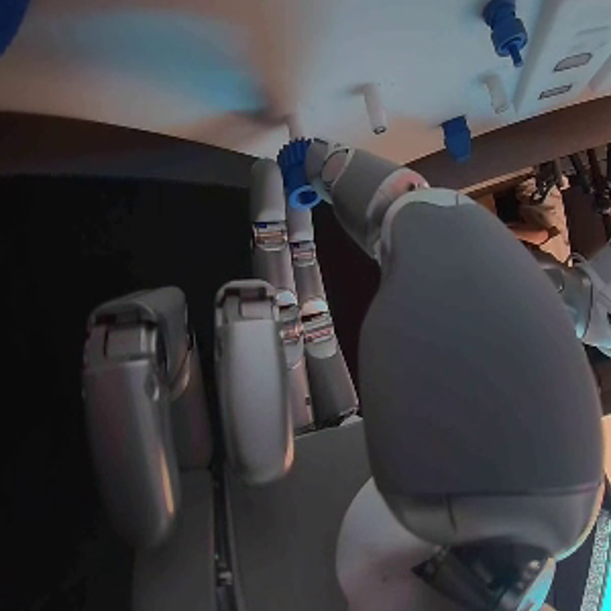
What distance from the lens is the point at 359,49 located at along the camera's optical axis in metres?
0.086

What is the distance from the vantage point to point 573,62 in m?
0.073

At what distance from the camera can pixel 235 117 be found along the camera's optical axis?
0.376 ft

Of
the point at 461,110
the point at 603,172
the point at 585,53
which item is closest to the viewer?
the point at 585,53

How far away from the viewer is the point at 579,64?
74mm

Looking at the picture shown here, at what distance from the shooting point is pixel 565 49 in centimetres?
6.6

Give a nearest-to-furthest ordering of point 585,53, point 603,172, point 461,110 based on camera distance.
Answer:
point 585,53 < point 461,110 < point 603,172

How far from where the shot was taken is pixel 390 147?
0.630 ft

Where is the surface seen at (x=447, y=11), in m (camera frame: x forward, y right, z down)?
(0.066, 0.047, -0.085)

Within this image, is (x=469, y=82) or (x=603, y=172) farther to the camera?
(x=603, y=172)

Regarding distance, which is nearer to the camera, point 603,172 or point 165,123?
point 165,123

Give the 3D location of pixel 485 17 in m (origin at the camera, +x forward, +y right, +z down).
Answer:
(0.065, 0.065, -0.088)

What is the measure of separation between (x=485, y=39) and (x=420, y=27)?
3.7cm

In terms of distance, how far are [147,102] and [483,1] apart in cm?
13.0

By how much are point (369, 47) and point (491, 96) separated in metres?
0.086

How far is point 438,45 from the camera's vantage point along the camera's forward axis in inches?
3.33

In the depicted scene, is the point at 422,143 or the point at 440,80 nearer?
the point at 440,80

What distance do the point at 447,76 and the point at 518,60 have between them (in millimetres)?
49

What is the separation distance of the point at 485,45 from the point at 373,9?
6.4 cm

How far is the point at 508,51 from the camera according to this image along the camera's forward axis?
0.213 ft

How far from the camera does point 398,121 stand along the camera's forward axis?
0.152 meters

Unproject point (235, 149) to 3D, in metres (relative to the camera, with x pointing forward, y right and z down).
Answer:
(0.145, -0.042, -0.069)

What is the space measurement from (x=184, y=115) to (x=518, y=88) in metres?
0.188
